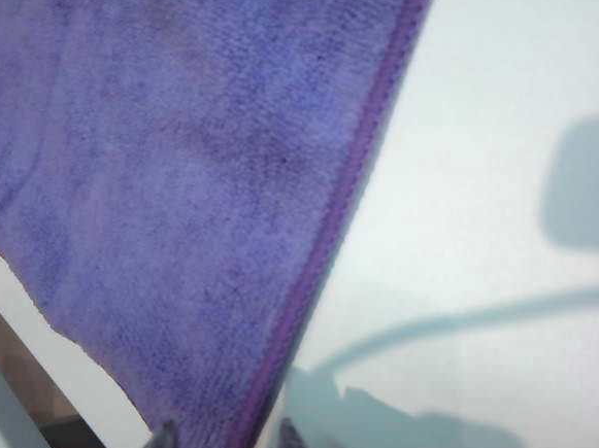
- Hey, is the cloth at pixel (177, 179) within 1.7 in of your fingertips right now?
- No.
